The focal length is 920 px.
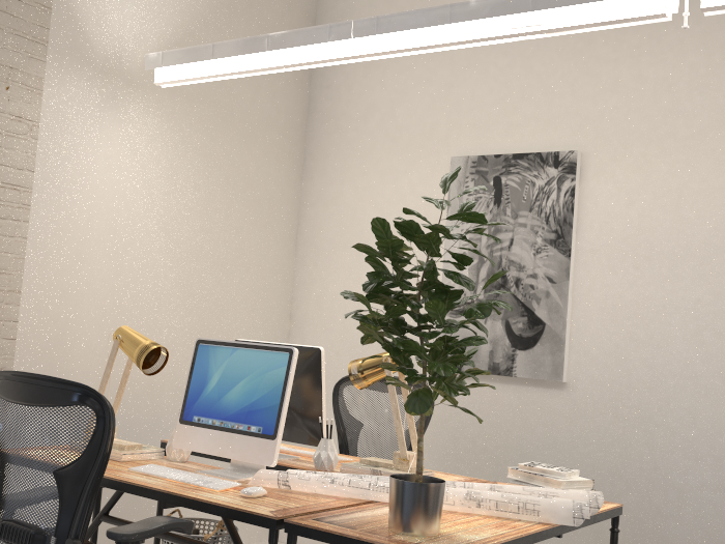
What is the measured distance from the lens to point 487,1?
3277 millimetres

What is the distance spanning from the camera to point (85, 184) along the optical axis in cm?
438

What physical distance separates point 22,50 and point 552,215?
2.71m

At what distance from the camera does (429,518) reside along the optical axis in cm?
258

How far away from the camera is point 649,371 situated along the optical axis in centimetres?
449

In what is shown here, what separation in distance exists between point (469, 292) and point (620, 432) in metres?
1.06

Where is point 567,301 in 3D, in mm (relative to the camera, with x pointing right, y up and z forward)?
(1033, -147, 4702)

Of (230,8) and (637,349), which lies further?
(230,8)

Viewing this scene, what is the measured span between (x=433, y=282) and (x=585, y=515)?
919 mm

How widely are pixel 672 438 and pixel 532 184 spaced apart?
144 centimetres

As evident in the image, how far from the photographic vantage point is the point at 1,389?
8.78 feet

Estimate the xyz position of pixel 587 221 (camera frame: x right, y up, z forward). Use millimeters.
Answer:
(1145, 259, 4736)

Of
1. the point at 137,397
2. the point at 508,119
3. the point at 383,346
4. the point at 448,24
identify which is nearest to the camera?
the point at 383,346

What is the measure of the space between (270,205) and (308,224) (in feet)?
1.00

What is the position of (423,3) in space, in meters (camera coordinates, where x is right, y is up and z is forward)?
(0.36, 1.58, 5.43)

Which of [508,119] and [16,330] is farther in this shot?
[508,119]

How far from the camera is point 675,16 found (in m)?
4.59

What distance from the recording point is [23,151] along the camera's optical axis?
4.09 meters

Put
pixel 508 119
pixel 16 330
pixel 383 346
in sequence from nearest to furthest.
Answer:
pixel 383 346, pixel 16 330, pixel 508 119

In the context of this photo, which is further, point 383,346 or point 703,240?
point 703,240

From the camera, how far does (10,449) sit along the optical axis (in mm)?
2679

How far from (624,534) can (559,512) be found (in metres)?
1.76

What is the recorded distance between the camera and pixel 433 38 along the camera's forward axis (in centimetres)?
347
